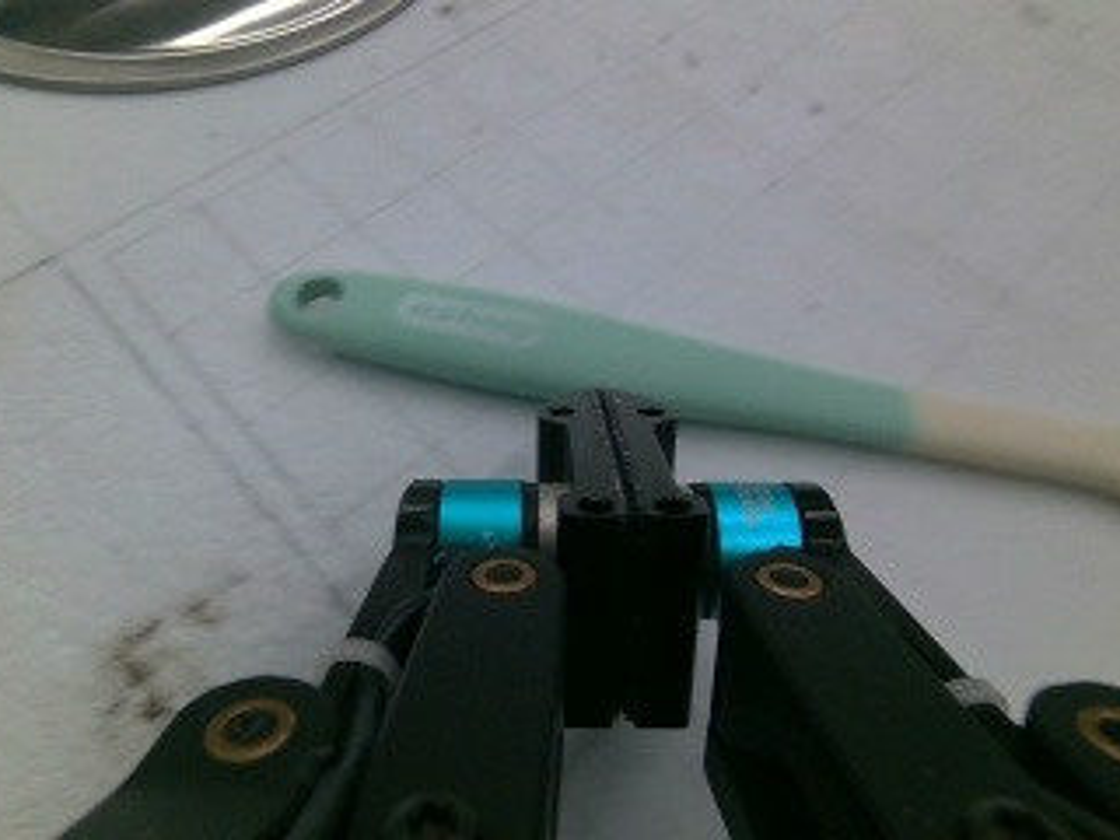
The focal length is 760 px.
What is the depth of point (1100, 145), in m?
0.166
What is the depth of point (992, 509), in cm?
12.0
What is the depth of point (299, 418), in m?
0.123
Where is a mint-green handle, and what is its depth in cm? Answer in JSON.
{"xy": [495, 341], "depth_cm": 12.6}
